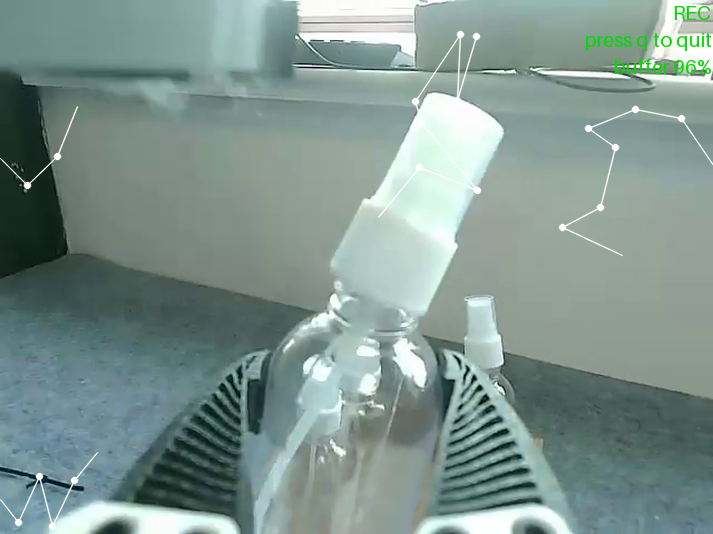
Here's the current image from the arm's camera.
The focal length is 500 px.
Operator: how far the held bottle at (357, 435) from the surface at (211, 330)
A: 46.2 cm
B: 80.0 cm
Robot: A
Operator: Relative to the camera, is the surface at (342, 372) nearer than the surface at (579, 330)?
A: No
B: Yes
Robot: B
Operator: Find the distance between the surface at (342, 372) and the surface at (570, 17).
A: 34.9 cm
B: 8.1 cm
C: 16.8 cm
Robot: A
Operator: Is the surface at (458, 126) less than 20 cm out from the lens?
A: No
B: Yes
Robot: B
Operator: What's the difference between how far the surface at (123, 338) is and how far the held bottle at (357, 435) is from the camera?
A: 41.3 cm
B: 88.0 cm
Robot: A
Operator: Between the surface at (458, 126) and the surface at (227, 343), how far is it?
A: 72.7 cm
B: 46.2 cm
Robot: B
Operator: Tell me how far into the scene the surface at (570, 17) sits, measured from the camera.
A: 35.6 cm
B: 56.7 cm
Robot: A
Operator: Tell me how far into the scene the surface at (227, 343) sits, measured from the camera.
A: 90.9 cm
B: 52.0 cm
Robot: B
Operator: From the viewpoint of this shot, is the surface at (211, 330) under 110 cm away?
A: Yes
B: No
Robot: A
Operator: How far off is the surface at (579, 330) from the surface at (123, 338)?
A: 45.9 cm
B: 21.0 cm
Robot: A
